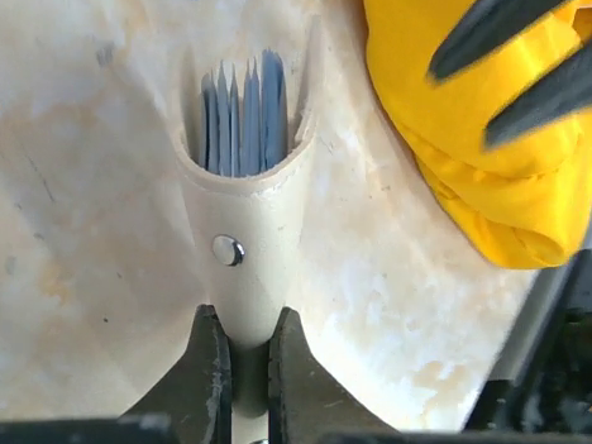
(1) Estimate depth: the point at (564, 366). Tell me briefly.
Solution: Close to 396 millimeters.
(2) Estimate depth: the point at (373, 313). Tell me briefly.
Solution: Close to 284 millimeters.
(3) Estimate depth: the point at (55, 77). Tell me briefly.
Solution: Close to 189 millimeters.
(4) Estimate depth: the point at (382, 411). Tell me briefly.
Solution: Close to 275 millimeters.
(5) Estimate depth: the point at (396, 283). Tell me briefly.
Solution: Close to 302 millimeters.
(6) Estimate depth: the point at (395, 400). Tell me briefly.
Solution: Close to 283 millimeters.
